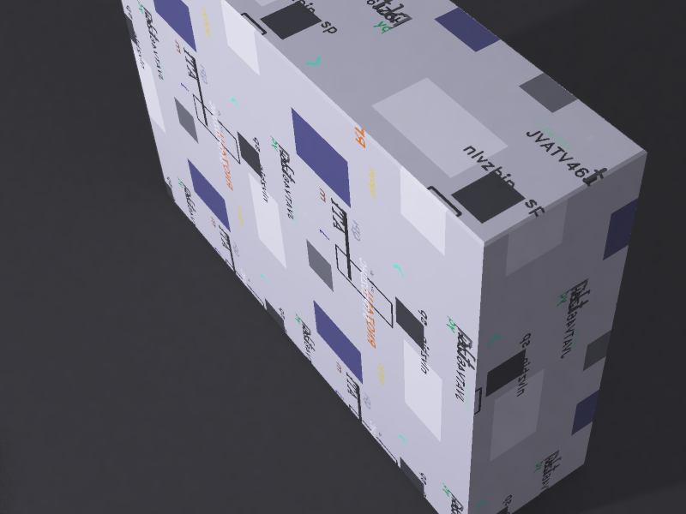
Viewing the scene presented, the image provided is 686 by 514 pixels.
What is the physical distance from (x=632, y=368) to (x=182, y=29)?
8.42 inches

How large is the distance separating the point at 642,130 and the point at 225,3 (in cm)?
25.3

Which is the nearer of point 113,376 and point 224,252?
point 113,376

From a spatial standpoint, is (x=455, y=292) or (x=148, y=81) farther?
(x=148, y=81)

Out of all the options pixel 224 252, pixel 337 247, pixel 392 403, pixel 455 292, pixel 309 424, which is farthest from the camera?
pixel 224 252

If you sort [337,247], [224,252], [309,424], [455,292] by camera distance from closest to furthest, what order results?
[455,292] → [337,247] → [309,424] → [224,252]

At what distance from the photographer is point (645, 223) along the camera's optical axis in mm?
498

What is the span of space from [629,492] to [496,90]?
0.172 metres

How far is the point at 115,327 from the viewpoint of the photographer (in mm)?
476

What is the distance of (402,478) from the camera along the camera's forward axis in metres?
0.423

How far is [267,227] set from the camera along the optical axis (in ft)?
1.386

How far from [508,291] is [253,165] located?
13.0cm

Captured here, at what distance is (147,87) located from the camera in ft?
1.540

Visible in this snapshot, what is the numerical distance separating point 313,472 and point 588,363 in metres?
0.116

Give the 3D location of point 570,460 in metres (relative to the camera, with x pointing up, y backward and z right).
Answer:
(-0.073, -0.412, 0.081)

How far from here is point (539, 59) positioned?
1.879 ft

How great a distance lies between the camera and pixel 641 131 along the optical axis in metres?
0.535

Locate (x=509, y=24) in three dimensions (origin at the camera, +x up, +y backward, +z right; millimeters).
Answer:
(119, -592, 86)

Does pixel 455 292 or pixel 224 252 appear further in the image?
pixel 224 252

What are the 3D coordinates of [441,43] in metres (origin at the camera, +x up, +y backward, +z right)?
(0.062, -0.335, 0.029)

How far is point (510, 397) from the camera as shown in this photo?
34.8 cm

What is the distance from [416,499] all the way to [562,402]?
0.242 ft

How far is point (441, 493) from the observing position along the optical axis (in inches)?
15.70
